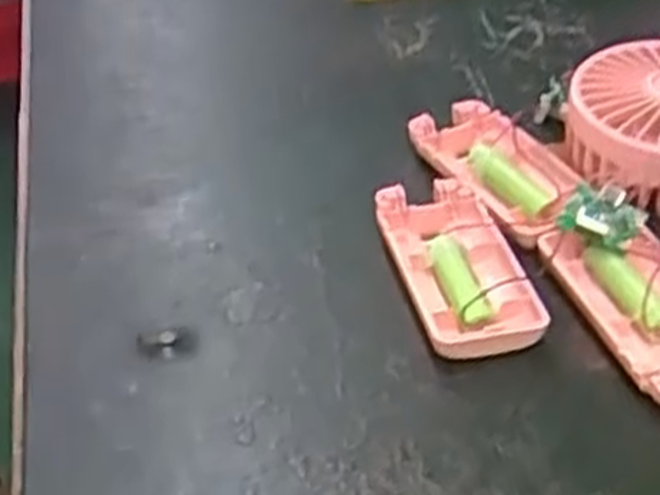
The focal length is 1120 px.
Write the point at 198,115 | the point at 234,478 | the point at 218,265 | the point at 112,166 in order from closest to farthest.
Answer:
the point at 234,478 → the point at 218,265 → the point at 112,166 → the point at 198,115

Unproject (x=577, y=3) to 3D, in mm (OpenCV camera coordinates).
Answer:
(139, -137, 638)

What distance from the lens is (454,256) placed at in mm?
456

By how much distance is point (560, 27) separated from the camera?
623 millimetres

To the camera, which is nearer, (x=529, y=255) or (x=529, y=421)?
(x=529, y=421)

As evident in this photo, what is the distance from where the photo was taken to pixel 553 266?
44.7 cm

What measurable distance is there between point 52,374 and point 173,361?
0.046m

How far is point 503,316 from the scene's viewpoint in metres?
0.429

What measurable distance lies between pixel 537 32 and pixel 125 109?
227 mm

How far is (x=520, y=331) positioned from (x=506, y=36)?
0.789ft

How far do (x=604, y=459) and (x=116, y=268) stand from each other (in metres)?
0.207

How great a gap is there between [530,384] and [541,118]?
0.184 m

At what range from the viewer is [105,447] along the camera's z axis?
15.47 inches

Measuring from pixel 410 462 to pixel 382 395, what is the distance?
0.104 ft

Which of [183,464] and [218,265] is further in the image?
[218,265]

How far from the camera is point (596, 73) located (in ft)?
1.684

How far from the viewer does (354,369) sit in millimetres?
423

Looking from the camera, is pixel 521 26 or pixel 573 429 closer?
pixel 573 429

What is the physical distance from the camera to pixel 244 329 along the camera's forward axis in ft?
1.429

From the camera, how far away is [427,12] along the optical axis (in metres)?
0.650

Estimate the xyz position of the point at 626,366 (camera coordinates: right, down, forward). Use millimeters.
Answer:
(108, 44, 416)

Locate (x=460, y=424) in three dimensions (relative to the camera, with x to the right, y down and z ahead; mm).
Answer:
(46, 63, 405)

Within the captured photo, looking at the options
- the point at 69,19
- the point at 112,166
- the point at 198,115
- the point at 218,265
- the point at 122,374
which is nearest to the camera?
the point at 122,374
